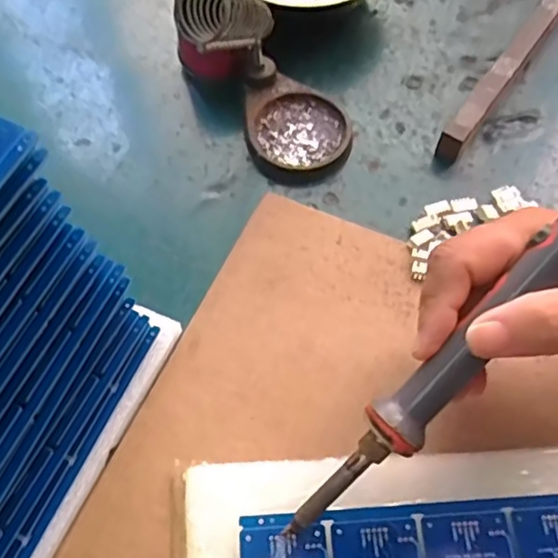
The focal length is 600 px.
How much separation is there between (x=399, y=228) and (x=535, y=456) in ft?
0.498

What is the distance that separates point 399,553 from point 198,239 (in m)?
0.211

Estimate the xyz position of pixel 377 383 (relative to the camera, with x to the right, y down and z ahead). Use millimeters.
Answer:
(53, 58, 317)

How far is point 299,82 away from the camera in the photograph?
1.371ft

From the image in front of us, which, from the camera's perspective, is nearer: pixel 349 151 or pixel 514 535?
pixel 514 535

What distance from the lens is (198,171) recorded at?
392 mm

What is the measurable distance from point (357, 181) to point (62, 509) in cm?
25.6

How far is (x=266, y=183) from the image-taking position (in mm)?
388

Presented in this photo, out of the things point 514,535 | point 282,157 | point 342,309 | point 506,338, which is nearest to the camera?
point 506,338

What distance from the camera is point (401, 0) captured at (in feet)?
1.526

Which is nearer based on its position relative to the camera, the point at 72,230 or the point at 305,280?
the point at 72,230

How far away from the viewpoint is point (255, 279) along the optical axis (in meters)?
0.349

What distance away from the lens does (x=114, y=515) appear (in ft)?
0.928

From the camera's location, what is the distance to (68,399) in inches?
11.31

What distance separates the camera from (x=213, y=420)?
12.14 inches

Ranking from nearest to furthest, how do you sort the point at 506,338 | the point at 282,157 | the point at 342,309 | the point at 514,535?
the point at 506,338
the point at 514,535
the point at 342,309
the point at 282,157

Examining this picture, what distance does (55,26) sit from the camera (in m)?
0.459

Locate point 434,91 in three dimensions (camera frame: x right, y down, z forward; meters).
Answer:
(0.107, -0.126, 0.422)

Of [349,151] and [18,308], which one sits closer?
[18,308]

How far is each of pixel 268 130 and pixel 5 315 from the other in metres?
0.218

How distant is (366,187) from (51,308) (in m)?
0.207

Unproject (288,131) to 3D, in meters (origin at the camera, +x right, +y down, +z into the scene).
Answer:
(0.007, -0.094, 0.403)

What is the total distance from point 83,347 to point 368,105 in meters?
0.250
